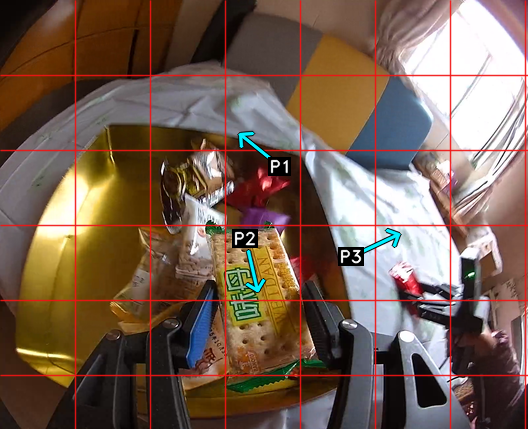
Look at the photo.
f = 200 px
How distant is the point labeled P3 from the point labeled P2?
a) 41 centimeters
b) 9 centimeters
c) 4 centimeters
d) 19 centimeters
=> a
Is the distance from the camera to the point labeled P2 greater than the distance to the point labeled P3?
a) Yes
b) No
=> b
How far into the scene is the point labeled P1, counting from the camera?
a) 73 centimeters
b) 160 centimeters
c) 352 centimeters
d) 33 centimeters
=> d
